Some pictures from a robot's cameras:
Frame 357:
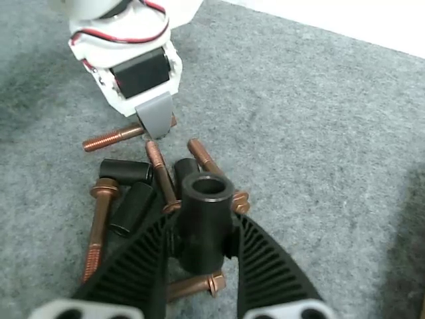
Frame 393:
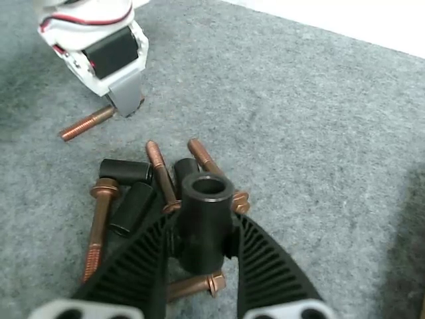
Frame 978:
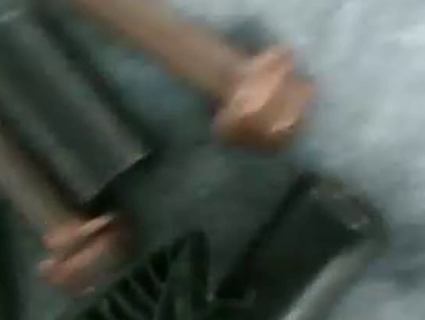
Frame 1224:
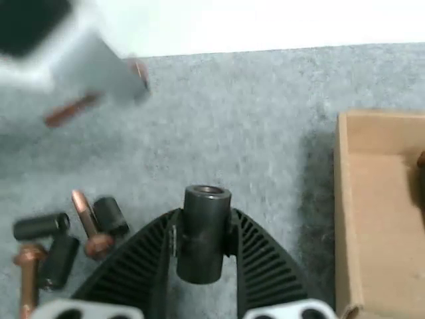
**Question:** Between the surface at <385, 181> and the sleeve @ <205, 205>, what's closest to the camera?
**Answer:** The sleeve @ <205, 205>.

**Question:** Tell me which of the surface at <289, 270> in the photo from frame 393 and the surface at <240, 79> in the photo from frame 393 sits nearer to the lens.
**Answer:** The surface at <289, 270> in the photo from frame 393.

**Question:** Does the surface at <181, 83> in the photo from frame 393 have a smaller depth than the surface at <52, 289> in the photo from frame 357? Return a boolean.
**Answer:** False

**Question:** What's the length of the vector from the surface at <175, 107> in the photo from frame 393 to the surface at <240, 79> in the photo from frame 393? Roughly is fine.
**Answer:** About 8 centimeters.

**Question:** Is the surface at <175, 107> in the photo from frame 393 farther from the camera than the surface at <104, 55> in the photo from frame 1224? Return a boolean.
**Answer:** True

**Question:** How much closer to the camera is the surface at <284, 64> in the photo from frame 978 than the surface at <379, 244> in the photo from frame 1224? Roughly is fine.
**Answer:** 8 centimeters.

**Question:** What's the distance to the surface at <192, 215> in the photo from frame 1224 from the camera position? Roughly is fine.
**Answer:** About 12 centimeters.

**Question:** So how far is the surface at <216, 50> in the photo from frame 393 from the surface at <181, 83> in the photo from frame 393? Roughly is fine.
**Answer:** About 7 centimeters.

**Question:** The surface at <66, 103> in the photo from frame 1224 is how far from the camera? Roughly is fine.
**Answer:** About 36 centimeters.

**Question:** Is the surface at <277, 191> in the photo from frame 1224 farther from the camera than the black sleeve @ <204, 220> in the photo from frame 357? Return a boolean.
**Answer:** True

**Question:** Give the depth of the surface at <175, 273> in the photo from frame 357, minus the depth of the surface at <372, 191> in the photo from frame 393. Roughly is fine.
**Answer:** -5 centimeters.

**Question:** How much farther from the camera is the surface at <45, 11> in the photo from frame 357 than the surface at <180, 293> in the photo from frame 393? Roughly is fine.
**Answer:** 19 centimeters.

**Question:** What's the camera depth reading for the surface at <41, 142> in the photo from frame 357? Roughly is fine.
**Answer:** About 23 centimeters.

